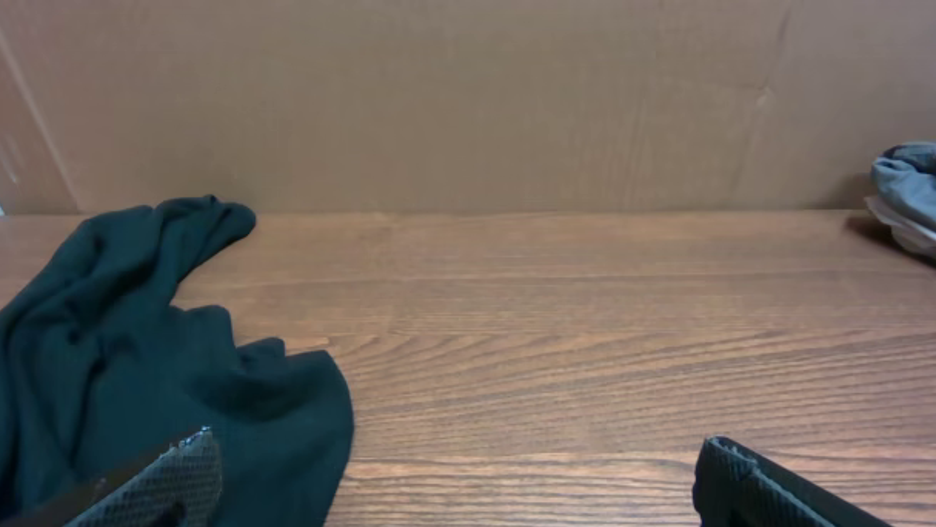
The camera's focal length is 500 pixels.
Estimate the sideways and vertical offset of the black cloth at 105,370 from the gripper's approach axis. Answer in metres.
0.225 m left and 0.119 m down
